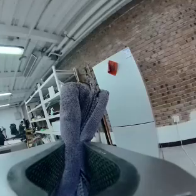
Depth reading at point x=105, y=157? 0.08 m
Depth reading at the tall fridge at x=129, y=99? 1.08 m
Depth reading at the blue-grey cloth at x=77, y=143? 0.10 m
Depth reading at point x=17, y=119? 4.08 m
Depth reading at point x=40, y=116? 2.92 m
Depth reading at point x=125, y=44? 1.54 m
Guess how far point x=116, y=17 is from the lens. 1.49 m
